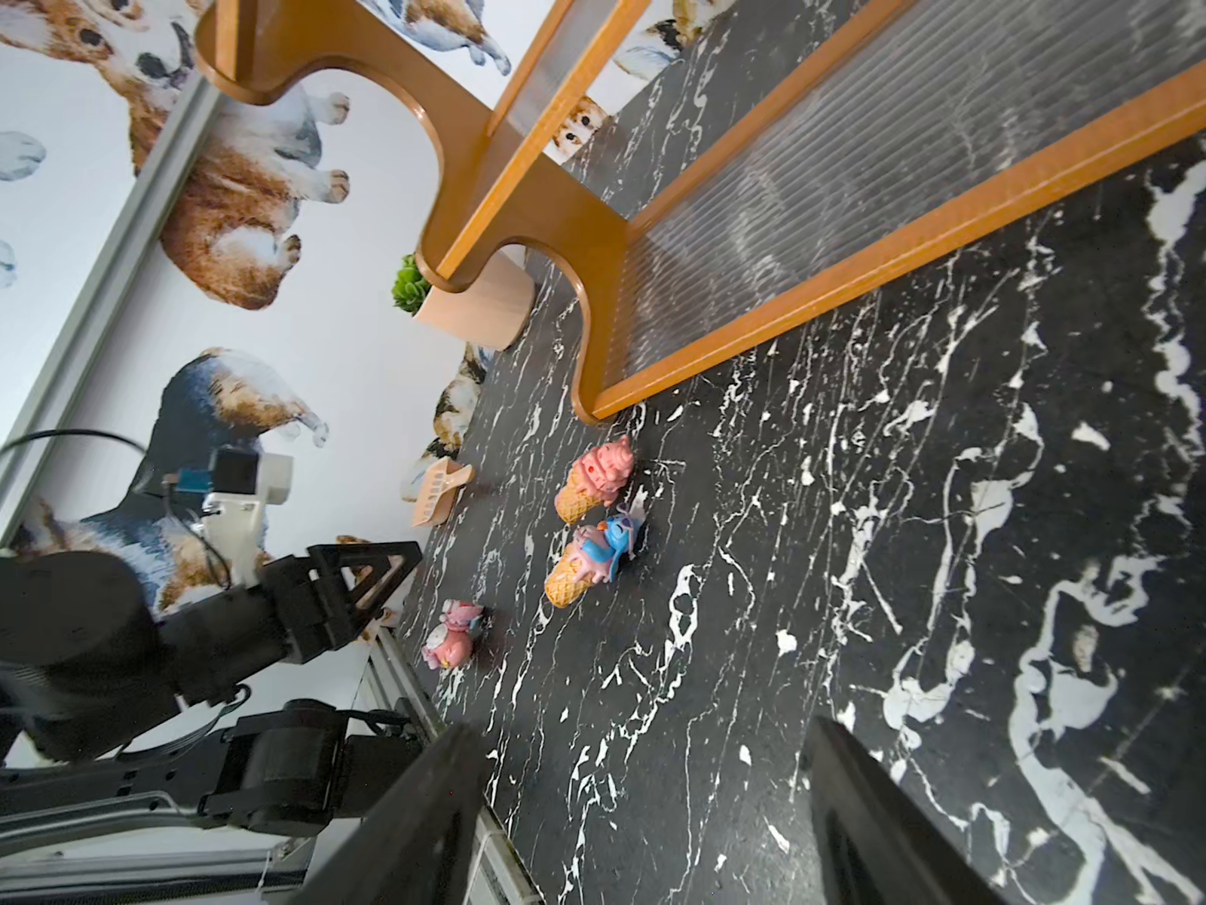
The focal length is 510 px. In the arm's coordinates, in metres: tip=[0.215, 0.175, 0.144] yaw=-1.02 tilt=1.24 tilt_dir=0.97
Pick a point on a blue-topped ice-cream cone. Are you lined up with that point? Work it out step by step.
Blue-topped ice-cream cone: at (589, 566)
Going straight down, the gripper lands at: (956, 779)
Offset right in the image ≈ -0.176 m
Offset up in the image ≈ 0.114 m
Image right, in the arm's axes = (cos(yaw), sin(yaw)) = (cos(-1.02), sin(-1.02)) = (0.523, -0.852)
Image up, in the arm's axes = (-sin(yaw), cos(yaw)) = (0.852, 0.523)
Move = offset right × image right + offset up × image up = -0.176 × (0.523, -0.852) + 0.114 × (0.852, 0.523) = (0.005, 0.210) m
Target = tip + move = (0.215, 0.175) + (0.005, 0.210) = (0.220, 0.385) m
Length of the move = √(0.005² + 0.210²) = 0.210 m
Lined up (within 0.02 m)? 0.210 ≥ 0.02, so no
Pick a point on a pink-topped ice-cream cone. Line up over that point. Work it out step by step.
Pink-topped ice-cream cone: at (593, 480)
Going straight down, the gripper lands at: (956, 779)
Offset right in the image ≈ -0.175 m
Offset up in the image ≈ 0.173 m
Image right, in the arm's axes = (cos(yaw), sin(yaw)) = (cos(-1.02), sin(-1.02)) = (0.523, -0.852)
Image up, in the arm's axes = (-sin(yaw), cos(yaw)) = (0.852, 0.523)
Move = offset right × image right + offset up × image up = -0.175 × (0.523, -0.852) + 0.173 × (0.852, 0.523) = (0.056, 0.240) m
Target = tip + move = (0.215, 0.175) + (0.056, 0.240) = (0.271, 0.415) m
Length of the move = √(0.056² + 0.240²) = 0.246 m
Lined up already (within 0.02 m)? 0.246 ≥ 0.02, so no
